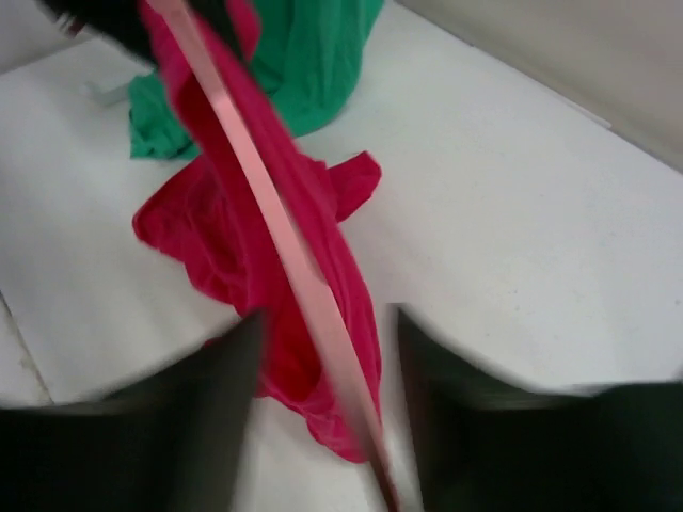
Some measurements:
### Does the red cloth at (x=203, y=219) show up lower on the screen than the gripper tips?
no

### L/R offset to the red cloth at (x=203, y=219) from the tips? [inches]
left 5.3

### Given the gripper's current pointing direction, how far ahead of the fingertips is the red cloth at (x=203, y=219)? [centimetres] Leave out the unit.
22.2

